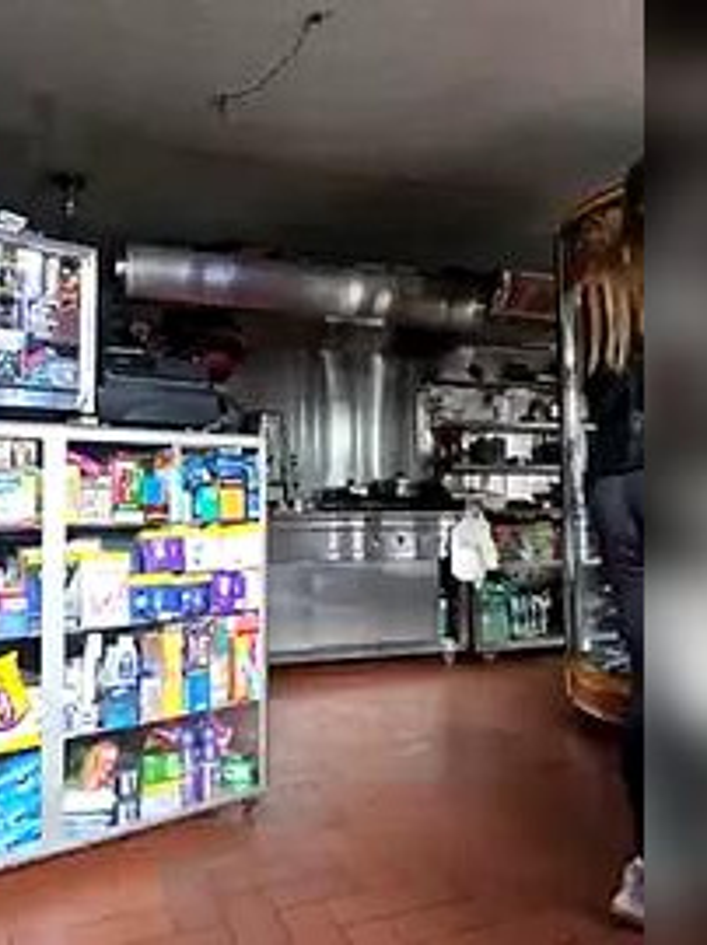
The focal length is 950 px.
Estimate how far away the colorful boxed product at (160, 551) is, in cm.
250.3
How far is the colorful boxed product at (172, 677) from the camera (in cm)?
252.0
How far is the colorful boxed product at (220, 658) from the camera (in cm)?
261.5
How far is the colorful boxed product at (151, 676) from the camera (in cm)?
248.8
